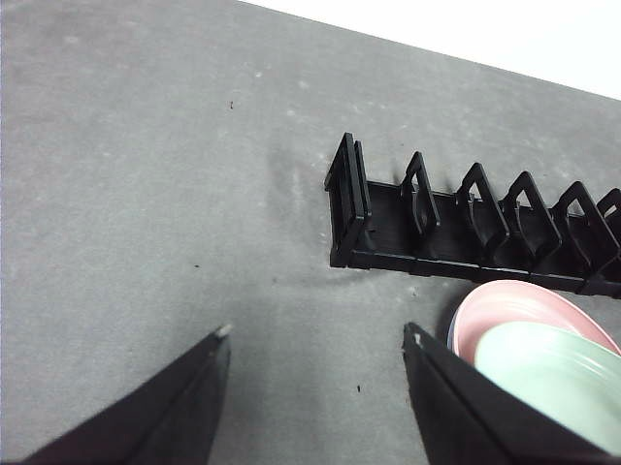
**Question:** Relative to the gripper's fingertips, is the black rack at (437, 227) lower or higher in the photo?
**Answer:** higher

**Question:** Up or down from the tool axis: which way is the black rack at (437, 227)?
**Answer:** down

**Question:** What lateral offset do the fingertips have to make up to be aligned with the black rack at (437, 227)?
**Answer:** right by 11.4 centimetres

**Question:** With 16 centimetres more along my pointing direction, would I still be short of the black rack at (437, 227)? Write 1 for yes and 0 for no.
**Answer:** 1

